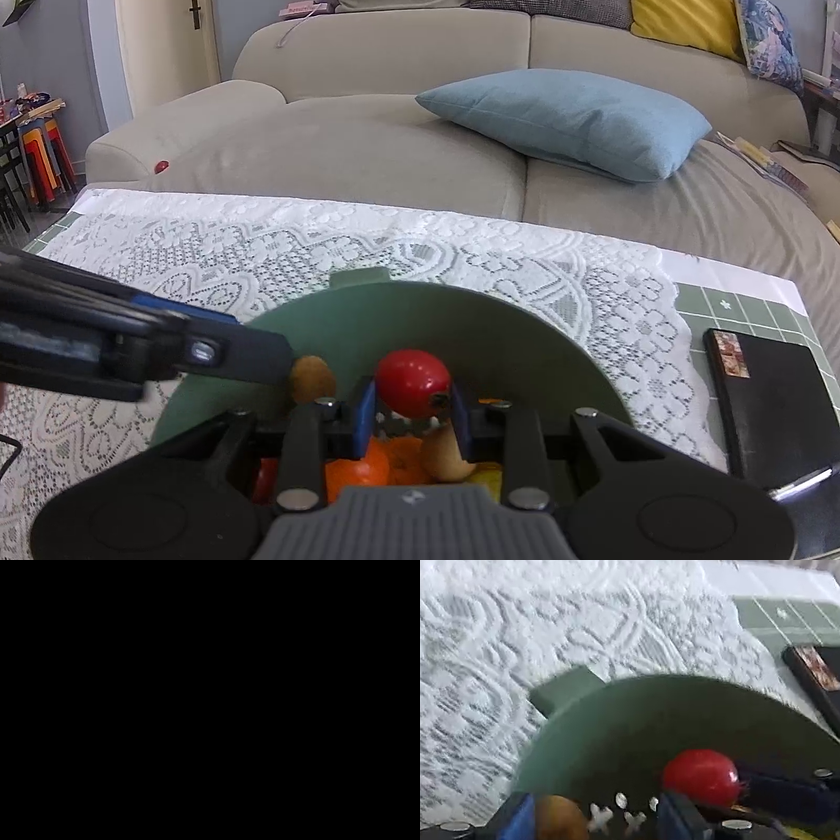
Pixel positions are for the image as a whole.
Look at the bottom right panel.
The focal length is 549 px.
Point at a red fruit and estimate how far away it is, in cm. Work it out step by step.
Position in the image: (701, 775)
Edge pixels: (670, 761), (740, 792)
Size in pixels = √((740 − 670)² + (792 − 761)²) = 77 px
Actual size ≈ 3.2 cm
Distance from the camera = focal length × actual size ÷ size in pixels = 549 × 3.2 ÷ 77 = 22.8 cm
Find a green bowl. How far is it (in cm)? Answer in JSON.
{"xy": [594, 741], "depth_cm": 24.6}
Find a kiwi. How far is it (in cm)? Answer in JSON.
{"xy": [559, 830], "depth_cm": 21.2}
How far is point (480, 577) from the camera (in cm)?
40.7
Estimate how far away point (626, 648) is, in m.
0.399
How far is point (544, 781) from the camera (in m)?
0.218
